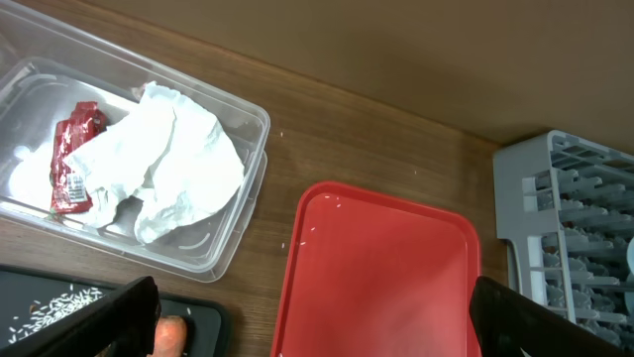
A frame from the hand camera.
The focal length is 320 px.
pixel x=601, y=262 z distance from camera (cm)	56.6
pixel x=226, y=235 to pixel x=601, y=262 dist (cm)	64.6
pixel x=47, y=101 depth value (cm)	39.1
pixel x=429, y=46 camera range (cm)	40.4
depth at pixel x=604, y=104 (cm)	44.5
